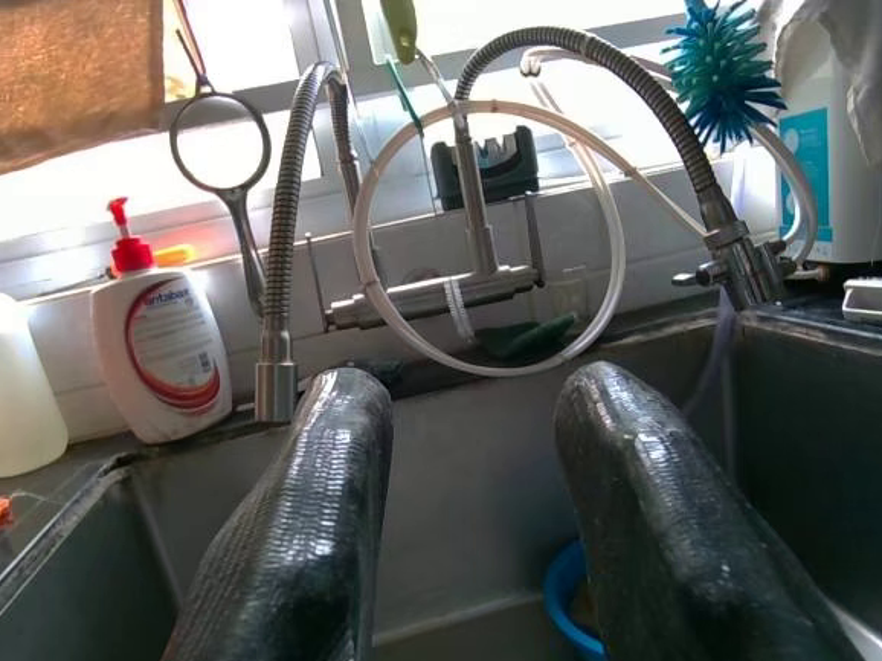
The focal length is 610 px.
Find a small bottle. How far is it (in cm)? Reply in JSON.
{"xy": [157, 336], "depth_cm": 46.9}
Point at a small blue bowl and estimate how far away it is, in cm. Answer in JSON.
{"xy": [560, 580], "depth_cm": 50.8}
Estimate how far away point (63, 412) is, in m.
0.53
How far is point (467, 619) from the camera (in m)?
0.55
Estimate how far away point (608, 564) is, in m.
0.08
